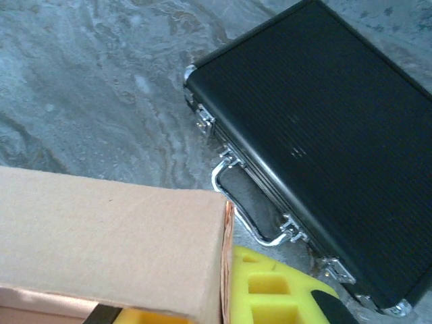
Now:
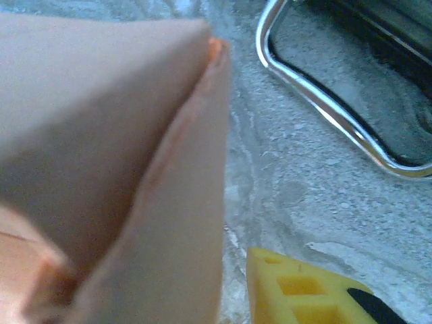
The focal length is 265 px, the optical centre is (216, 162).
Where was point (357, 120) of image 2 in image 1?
[249, 219]
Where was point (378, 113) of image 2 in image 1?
[258, 216]
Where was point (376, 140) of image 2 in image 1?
[255, 228]
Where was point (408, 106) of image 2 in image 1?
[270, 214]
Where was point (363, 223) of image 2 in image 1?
hidden
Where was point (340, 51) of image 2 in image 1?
[247, 185]
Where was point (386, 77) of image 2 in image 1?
[263, 200]
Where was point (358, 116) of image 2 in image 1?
[250, 217]
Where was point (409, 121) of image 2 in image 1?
[270, 221]
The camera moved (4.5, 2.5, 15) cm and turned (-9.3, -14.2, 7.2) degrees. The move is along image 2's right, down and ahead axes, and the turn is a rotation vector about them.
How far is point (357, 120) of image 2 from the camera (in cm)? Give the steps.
Same point in image 1: (249, 219)
Lens distortion: small
Corrected for the turn = (249, 219) rotated by (9.3, 14.2, -7.2) degrees = (322, 168)
Parallax in y = 168 - 120 = 48 px
Pixels from centre = 168 - 162 = 6 px
Depth = (focal length * move down - pixels from centre * move ahead) / parallax = (265 * 2.5 - 6 * 15) / 48 = (662.5 - 90) / 48 = 572.5 / 48 = 11.9 cm
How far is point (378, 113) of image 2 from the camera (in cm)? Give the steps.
Same point in image 1: (258, 216)
Lens distortion: small
Corrected for the turn = (258, 216) rotated by (9.3, 14.2, -7.2) degrees = (332, 164)
Parallax in y = 164 - 113 = 51 px
Pixels from centre = 164 - 162 = 2 px
Depth = (focal length * move down - pixels from centre * move ahead) / parallax = (265 * 2.5 - 2 * 15) / 51 = (662.5 - 30) / 51 = 632.5 / 51 = 12.4 cm
